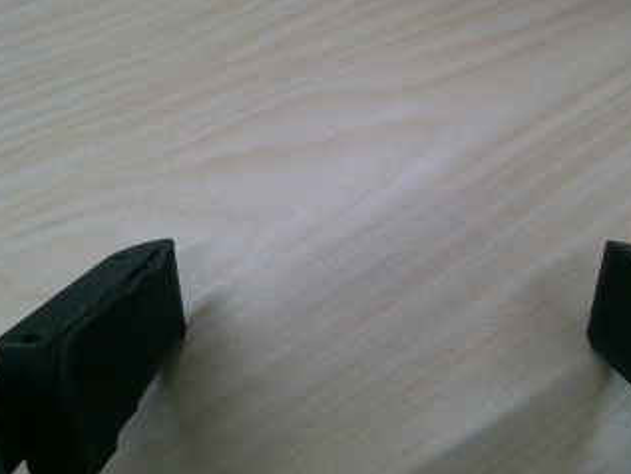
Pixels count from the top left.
range to the surface at (530, 214): 0.109 metres
depth of the surface at (530, 90): 0.127 metres
range to the surface at (88, 134): 0.130 metres
the surface at (534, 140) depth from viewpoint: 0.119 metres
the surface at (612, 377) observed depth: 0.091 metres
closer: the surface at (225, 445) or the surface at (267, 42): the surface at (225, 445)
